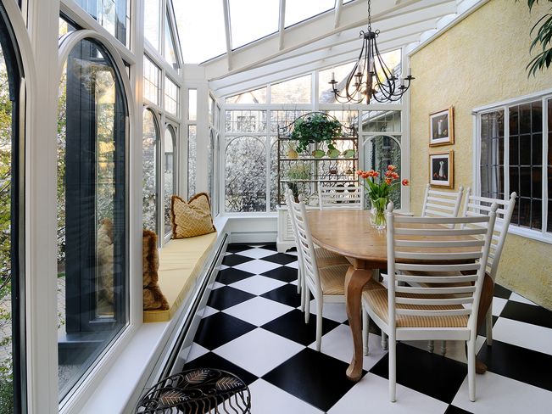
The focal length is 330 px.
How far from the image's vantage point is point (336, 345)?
2228 mm

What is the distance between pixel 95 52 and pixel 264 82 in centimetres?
415

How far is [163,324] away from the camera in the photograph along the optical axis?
1.74m

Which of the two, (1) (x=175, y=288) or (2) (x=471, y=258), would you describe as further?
(1) (x=175, y=288)

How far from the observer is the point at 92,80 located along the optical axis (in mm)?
1323

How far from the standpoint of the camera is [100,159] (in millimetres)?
1396

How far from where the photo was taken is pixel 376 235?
2.37 meters

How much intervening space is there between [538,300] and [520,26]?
2.52 meters

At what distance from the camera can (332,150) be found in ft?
16.8

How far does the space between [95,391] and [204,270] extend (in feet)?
5.91

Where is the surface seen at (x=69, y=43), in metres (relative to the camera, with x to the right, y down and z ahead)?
(-0.65, -0.51, 1.07)

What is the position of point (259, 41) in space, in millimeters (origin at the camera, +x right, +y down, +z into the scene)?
(-192, -1997, 4054)

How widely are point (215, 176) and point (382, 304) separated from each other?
359cm

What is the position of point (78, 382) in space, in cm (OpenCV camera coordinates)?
(-69, 61, 118)

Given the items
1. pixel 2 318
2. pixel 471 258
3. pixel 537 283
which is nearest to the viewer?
pixel 2 318

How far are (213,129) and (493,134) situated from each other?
3.38 meters

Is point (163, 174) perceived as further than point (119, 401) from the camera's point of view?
Yes

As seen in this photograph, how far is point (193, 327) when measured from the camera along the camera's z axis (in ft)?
7.49

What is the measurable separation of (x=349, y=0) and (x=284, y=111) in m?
1.98

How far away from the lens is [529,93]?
2.98 meters

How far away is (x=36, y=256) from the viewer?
0.90m

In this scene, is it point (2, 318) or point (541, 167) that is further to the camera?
point (541, 167)

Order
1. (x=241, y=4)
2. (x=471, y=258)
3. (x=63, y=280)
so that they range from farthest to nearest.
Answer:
(x=241, y=4) > (x=471, y=258) > (x=63, y=280)
